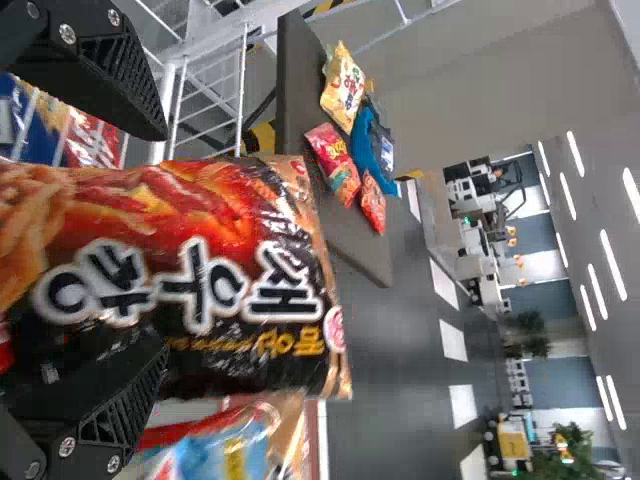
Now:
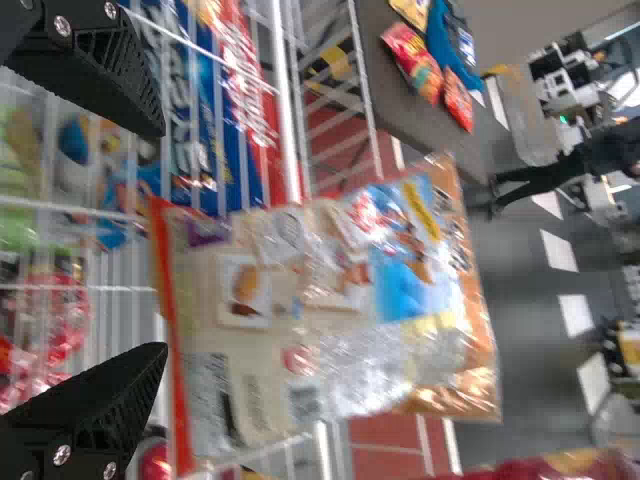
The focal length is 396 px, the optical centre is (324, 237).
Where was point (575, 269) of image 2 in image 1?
[465, 359]
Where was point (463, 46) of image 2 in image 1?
[384, 153]
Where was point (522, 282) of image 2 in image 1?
[418, 370]
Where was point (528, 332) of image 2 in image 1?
[418, 423]
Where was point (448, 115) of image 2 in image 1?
[361, 216]
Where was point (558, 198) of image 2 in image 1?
[457, 290]
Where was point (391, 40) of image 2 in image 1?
[315, 140]
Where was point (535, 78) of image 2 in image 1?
[447, 180]
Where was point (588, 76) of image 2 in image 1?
[489, 187]
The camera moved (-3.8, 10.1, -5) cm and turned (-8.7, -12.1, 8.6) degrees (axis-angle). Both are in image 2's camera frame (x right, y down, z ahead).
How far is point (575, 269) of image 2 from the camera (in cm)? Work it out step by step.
Match in image 1: (465, 359)
Lens distortion: small
Corrected for the turn = (465, 359) rotated by (8.7, 12.1, -8.6) degrees = (576, 275)
Disparity in y = 275 − 269 = 6 px, too small to triangulate
Depth by eye ≈ 613.1 cm
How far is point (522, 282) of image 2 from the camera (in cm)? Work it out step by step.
Match in image 1: (418, 370)
Lens distortion: small
Corrected for the turn = (418, 370) rotated by (8.7, 12.1, -8.6) degrees = (523, 291)
Disparity in y = 291 − 282 = 9 px, too small to triangulate
Depth by eye ≈ 413.4 cm
